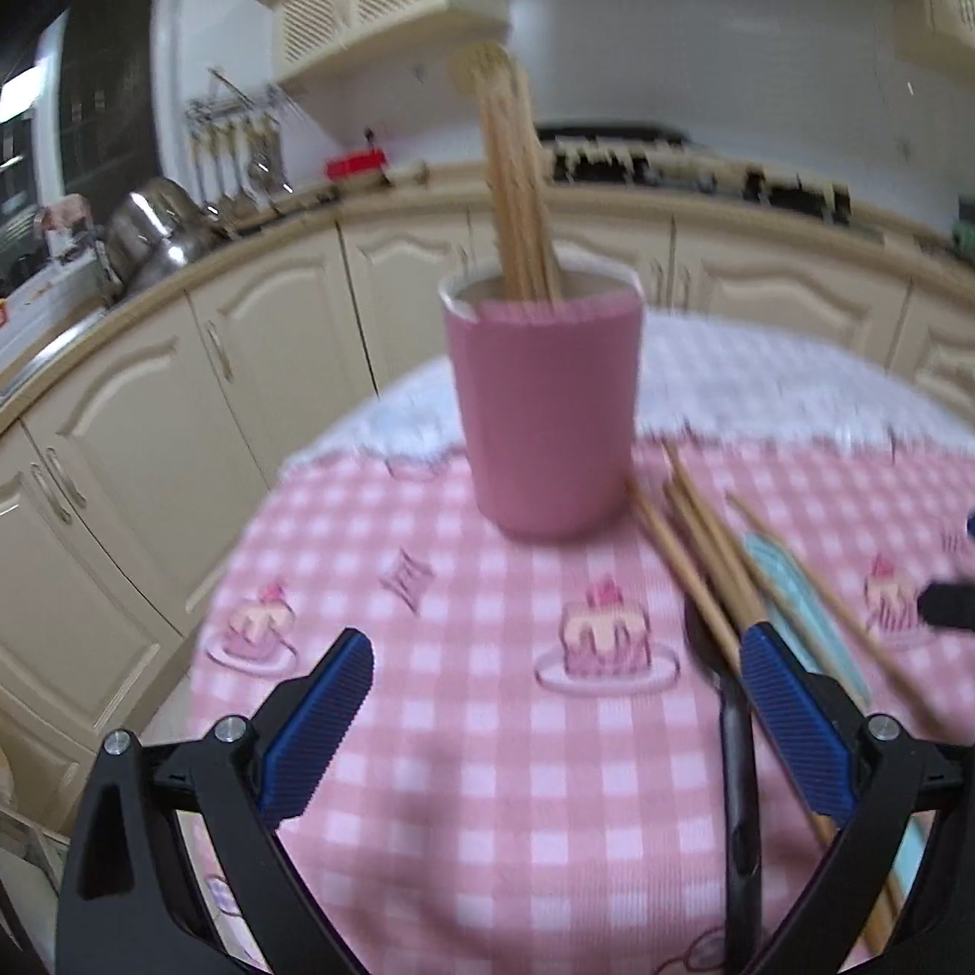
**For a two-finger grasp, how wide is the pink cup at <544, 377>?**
I'd estimate 0.071m.

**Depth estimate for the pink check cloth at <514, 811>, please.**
It's 0.128m away.

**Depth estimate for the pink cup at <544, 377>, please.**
I'd estimate 0.156m.

